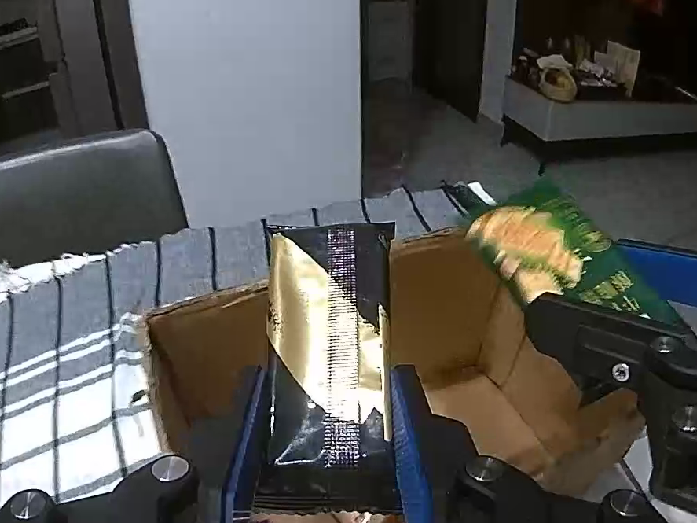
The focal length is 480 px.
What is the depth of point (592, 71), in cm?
205.5
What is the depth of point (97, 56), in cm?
114.4
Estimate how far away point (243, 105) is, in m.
1.27
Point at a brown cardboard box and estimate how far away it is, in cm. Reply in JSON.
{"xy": [456, 323], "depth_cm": 32.9}
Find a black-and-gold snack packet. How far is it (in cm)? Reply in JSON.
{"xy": [330, 454], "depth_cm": 10.5}
